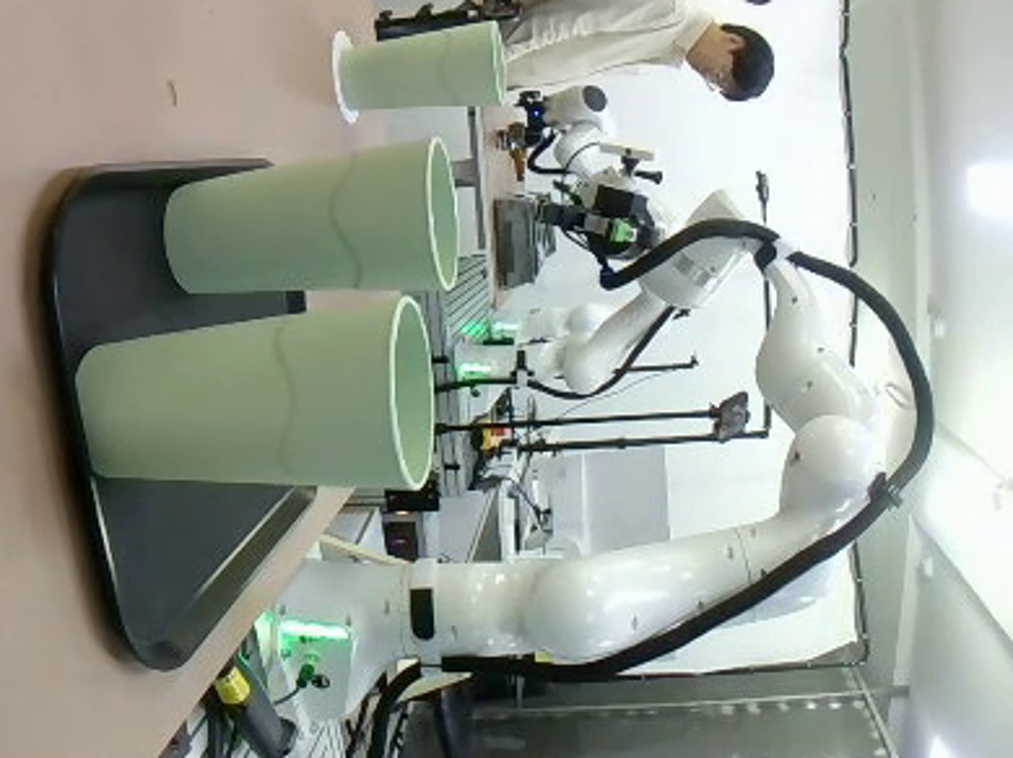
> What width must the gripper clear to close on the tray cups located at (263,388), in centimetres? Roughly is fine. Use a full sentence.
Width-wise, the tray cups located at (263,388) comes in at 7 centimetres.
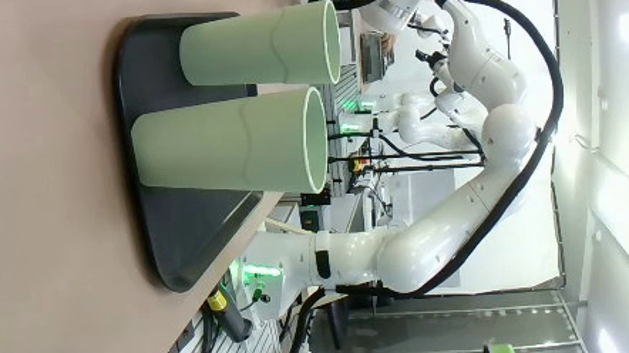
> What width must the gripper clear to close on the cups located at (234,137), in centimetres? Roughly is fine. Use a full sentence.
Width-wise, the cups located at (234,137) comes in at 7 centimetres.
